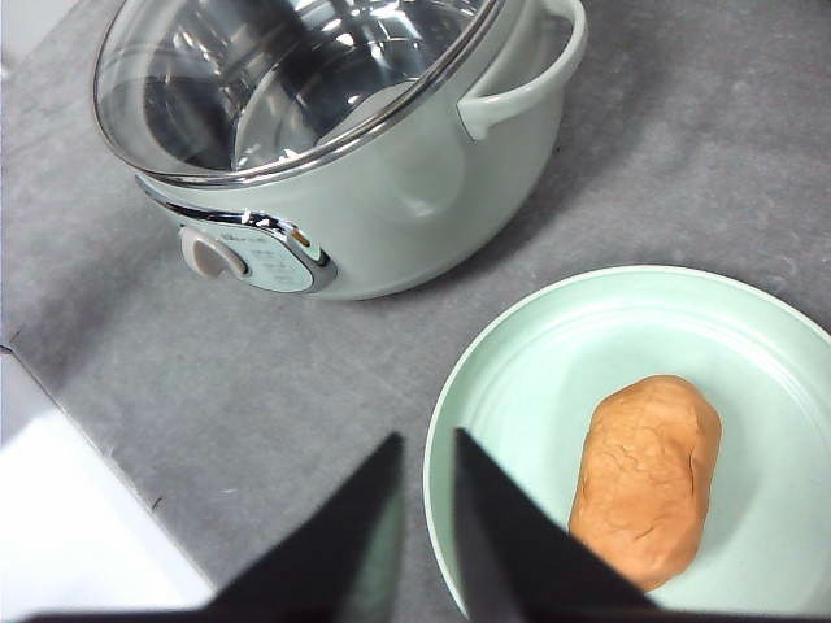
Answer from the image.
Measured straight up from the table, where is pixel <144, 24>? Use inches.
5.1 in

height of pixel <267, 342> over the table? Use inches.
0.0 in

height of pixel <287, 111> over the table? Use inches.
1.6 in

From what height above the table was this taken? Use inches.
12.0 in

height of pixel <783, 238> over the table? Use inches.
0.0 in

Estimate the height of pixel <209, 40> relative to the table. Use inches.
3.8 in

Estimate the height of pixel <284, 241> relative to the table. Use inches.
3.9 in

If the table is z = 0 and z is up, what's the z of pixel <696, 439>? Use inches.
2.1 in

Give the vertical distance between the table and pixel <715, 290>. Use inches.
0.9 in

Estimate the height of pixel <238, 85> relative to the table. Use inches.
2.5 in

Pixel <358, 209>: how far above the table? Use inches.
4.0 in

